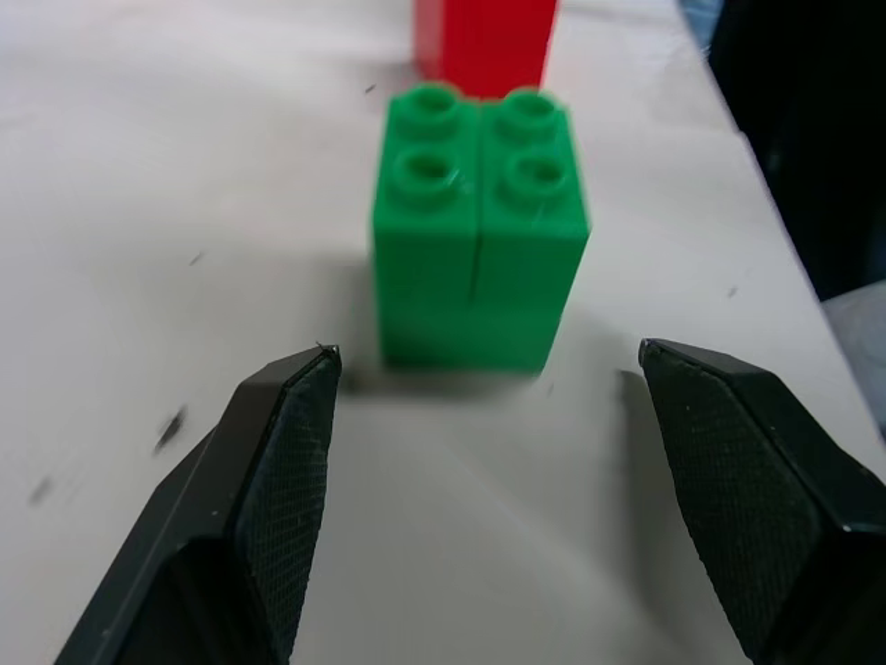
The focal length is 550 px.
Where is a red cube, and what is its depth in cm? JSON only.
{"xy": [483, 42], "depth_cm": 13.3}
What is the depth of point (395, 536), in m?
0.083
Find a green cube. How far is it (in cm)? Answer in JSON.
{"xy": [471, 229], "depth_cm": 7.7}
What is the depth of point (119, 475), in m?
0.086
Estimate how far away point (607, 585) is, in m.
0.080
